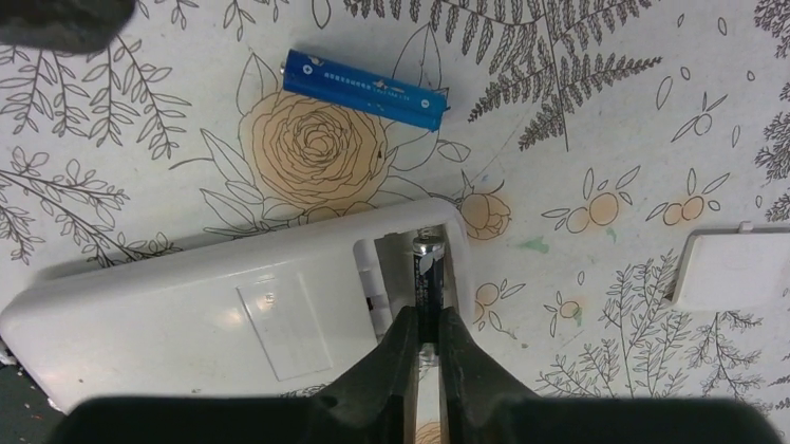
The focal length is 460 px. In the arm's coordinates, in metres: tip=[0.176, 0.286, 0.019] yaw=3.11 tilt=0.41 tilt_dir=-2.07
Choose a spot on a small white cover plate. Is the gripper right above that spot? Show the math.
Small white cover plate: at (734, 270)
Going straight down, the gripper lands at: (420, 290)
Error right in the picture ≈ 0.124 m
Error up in the picture ≈ -0.004 m
Picture right, in the arm's axes = (cos(yaw), sin(yaw)) = (cos(3.11), sin(3.11)) = (-1.000, 0.032)
Picture up, in the arm's axes = (-sin(yaw), cos(yaw)) = (-0.032, -1.000)
Move = error right × picture right + error up × picture up = 0.124 × (-1.000, 0.032) + (-0.004) × (-0.032, -1.000) = (-0.124, 0.008) m
Target = tip + move = (0.176, 0.286) + (-0.124, 0.008) = (0.052, 0.294) m
Distance to move = √((-0.124)² + 0.008²) = 0.124 m
Lined up (within 0.02 m)? 0.124 ≥ 0.02, so no
